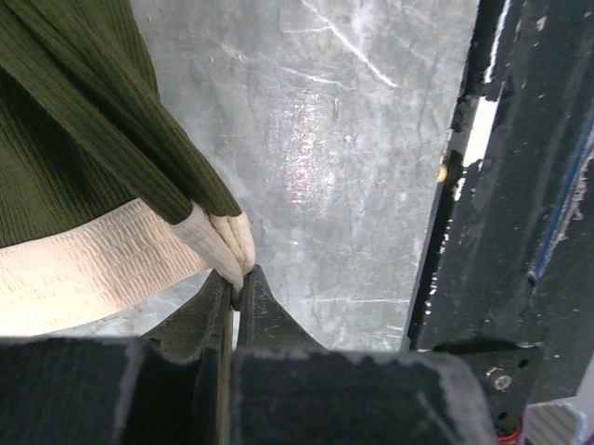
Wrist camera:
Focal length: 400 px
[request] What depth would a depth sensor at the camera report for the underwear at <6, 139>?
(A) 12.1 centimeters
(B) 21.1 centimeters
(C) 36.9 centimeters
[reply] A
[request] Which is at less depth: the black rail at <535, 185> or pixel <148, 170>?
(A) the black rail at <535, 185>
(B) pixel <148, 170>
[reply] B
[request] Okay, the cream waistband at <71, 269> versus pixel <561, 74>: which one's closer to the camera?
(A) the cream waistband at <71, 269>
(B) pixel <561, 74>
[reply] A
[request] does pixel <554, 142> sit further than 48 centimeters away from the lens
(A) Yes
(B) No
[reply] B
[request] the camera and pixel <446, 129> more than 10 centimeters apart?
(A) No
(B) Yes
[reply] B
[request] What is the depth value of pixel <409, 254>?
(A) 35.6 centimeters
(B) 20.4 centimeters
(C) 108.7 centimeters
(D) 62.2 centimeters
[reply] B
